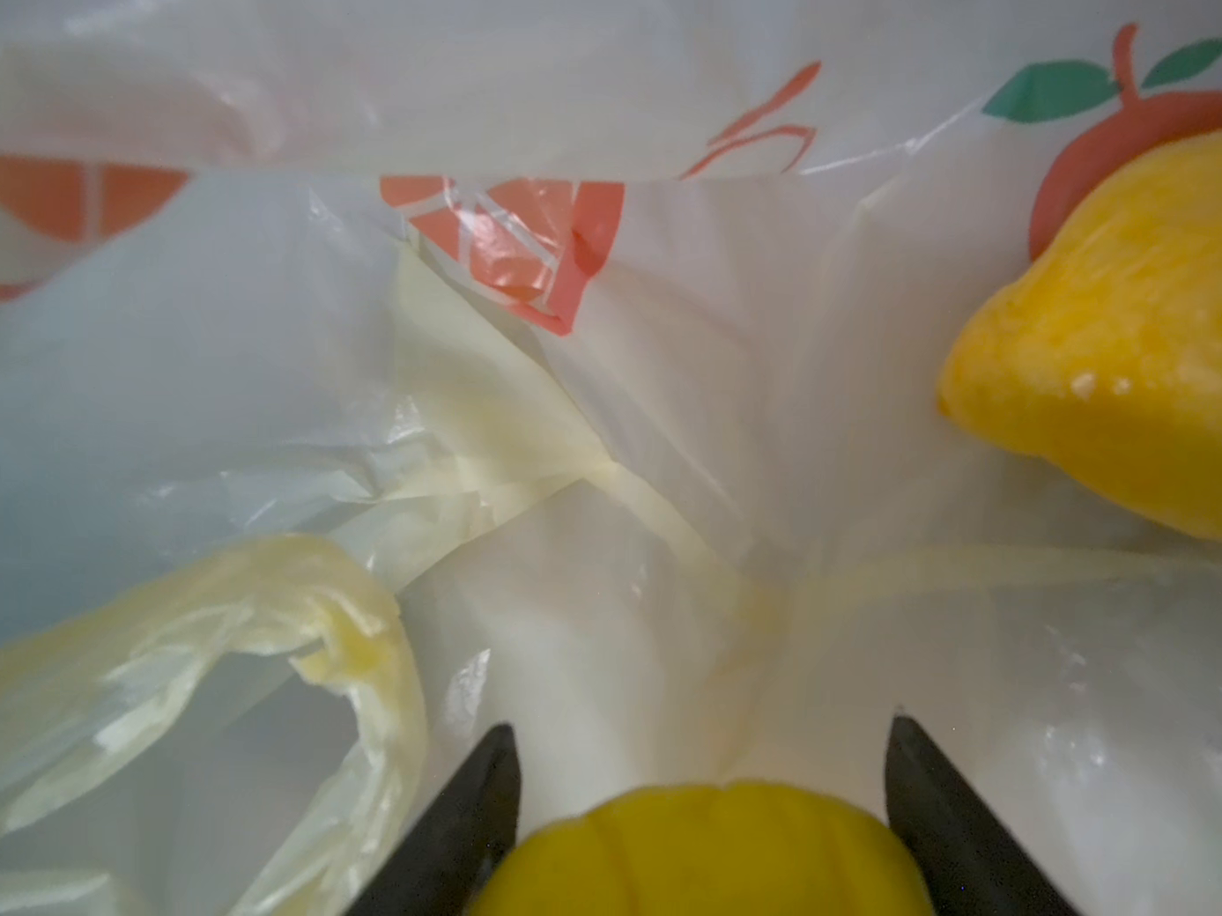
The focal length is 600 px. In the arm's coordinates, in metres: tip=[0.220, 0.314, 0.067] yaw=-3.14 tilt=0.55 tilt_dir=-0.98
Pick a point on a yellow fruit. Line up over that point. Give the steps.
Yellow fruit: at (704, 853)
Spot straight below the gripper: (686, 748)
Error right in the image ~ 0.010 m
Error up in the image ~ 0.001 m
Image right, in the arm's axes = (cos(yaw), sin(yaw)) = (cos(-3.14), sin(-3.14)) = (-1.000, -0.002)
Image up, in the arm's axes = (-sin(yaw), cos(yaw)) = (0.002, -1.000)
Move = error right * image right + error up * image up = 0.010 * (-1.000, -0.002) + 0.001 * (0.002, -1.000) = (-0.010, -0.001) m
Target = tip + move = (0.220, 0.314) + (-0.010, -0.001) = (0.210, 0.313) m
Distance to move = sqrt((-0.010)**2 + (-0.001)**2) = 0.010 m
Lined up before the move (within 0.02 m)? 0.010 < 0.02, so yes
